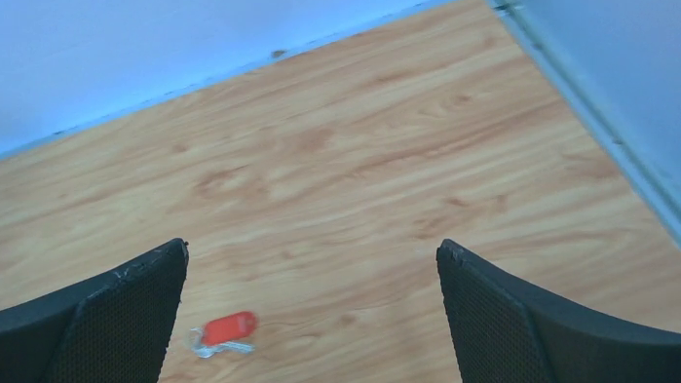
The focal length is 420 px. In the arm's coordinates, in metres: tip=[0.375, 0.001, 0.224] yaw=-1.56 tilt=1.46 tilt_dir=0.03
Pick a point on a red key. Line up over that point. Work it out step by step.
Red key: pixel (235, 326)
Spot straight below the gripper: (378, 370)
Error right in the image ≈ -0.119 m
Error up in the image ≈ 0.039 m
Image right, in the arm's axes = (cos(yaw), sin(yaw)) = (cos(-1.56), sin(-1.56)) = (0.011, -1.000)
Image up, in the arm's axes = (-sin(yaw), cos(yaw)) = (1.000, 0.011)
Move = error right · image right + error up · image up = -0.119 · (0.011, -1.000) + 0.039 · (1.000, 0.011) = (0.038, 0.119) m
New position = tip + move = (0.375, 0.001) + (0.038, 0.119) = (0.413, 0.120) m
Length of the move = √(0.038² + 0.119²) = 0.125 m
Lined up before the move (within 0.02 m)? 0.125 ≥ 0.02, so no
